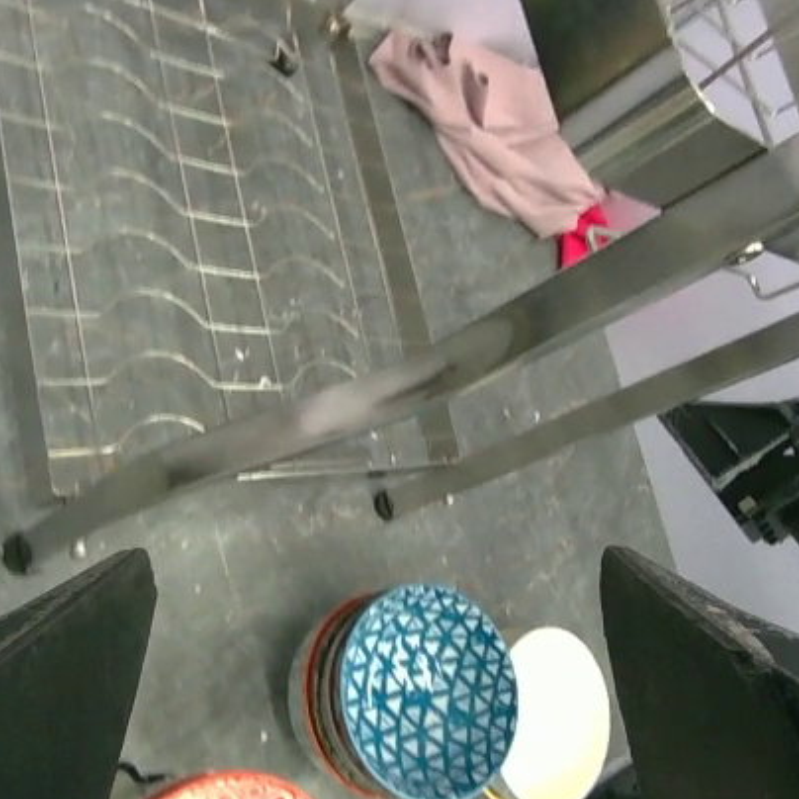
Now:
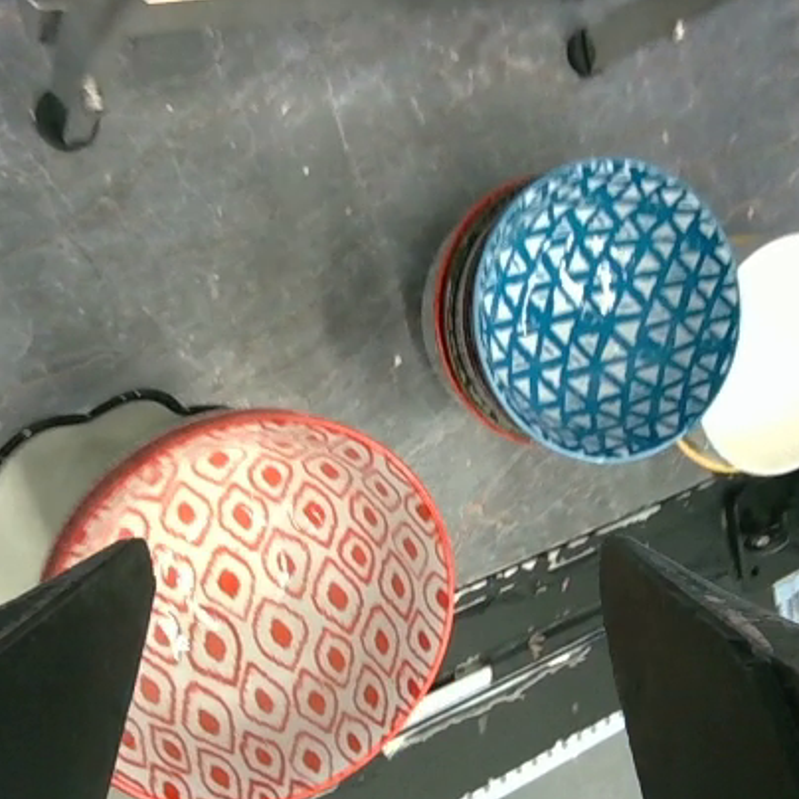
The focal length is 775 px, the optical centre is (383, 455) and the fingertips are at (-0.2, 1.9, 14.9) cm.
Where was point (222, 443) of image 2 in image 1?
out of view
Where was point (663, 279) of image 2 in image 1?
[461, 664]
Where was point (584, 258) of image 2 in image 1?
[406, 650]
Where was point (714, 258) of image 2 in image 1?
[495, 648]
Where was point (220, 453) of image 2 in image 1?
out of view
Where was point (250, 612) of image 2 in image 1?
out of view
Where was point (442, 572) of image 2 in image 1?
out of view
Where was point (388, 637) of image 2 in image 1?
out of view
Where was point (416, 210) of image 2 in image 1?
[276, 616]
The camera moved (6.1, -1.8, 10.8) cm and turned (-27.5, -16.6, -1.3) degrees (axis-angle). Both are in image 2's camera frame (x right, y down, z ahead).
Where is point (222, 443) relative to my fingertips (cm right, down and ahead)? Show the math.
In image 1: out of view, so can't triangulate
Depth by eye ≈ 23.1 cm
Right of the camera = (x - centre x) · depth / focal length = (222 - 383) · 23.1 / 775 = -4.8 cm
Down from the camera = (y - centre y) · depth / focal length = (443 - 455) · 23.1 / 775 = -0.4 cm
Offset = (right, down, depth) - fingertips = (-4.8, -0.4, 23.1) - (-0.2, 1.9, 14.9) = (-4.6, -2.3, 8.2) cm
Between the fingers? no
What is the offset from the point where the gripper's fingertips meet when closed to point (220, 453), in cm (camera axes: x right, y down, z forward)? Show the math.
In image 1: out of view, so can't triangulate
Depth by eye ≈ 23.5 cm
Right of the camera = (x - centre x) · depth / focal length = (220 - 383) · 23.5 / 775 = -4.9 cm
Down from the camera = (y - centre y) · depth / focal length = (453 - 455) · 23.5 / 775 = -0.1 cm
Offset = (right, down, depth) - fingertips = (-4.9, -0.1, 23.5) - (-0.2, 1.9, 14.9) = (-4.7, -2.0, 8.6) cm
Between the fingers? no
